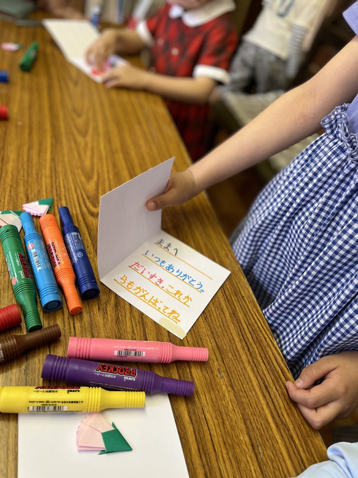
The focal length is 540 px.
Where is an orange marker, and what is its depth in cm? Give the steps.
Location: (61, 261)
Edges: (45, 214), (76, 312)
Apparent span = √((76 - 45)² + (312 - 214)²) = 103 px
True span ≈ 10.9 cm
Distance from the camera = focal length × true span / apparent span = 540 × 10.9 / 103 = 57.1 cm
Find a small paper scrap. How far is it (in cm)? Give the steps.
Location: (100, 435)
Edges: (78, 427), (131, 448)
Apparent span = √((131 - 78)² + (448 - 427)²) = 57 px
True span ≈ 5.0 cm
Distance from the camera = focal length × true span / apparent span = 540 × 5.0 / 57 = 47.4 cm
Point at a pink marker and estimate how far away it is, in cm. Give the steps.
Location: (133, 350)
Edges: (68, 347), (208, 354)
Apparent span = √((208 - 68)² + (354 - 347)²) = 140 px
True span ≈ 13.3 cm
Distance from the camera = focal length × true span / apparent span = 540 × 13.3 / 140 = 51.3 cm
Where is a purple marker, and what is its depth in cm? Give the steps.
Location: (112, 376)
Edges: (44, 366), (193, 389)
Apparent span = √((193 - 44)² + (389 - 366)²) = 151 px
True span ≈ 13.7 cm
Distance from the camera = focal length × true span / apparent span = 540 × 13.7 / 151 = 49.0 cm
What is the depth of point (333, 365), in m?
0.583
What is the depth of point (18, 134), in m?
0.757
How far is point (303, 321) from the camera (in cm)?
64.0
